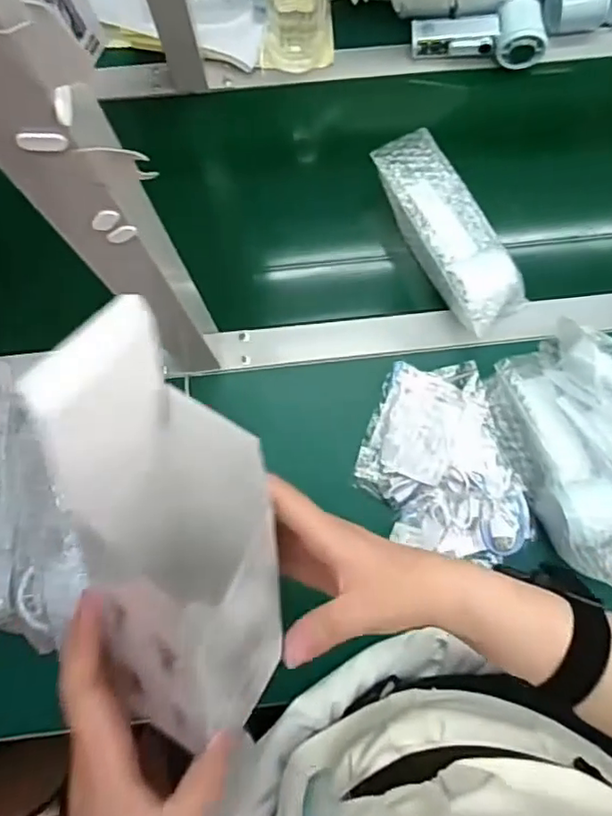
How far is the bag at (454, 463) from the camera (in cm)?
55.3
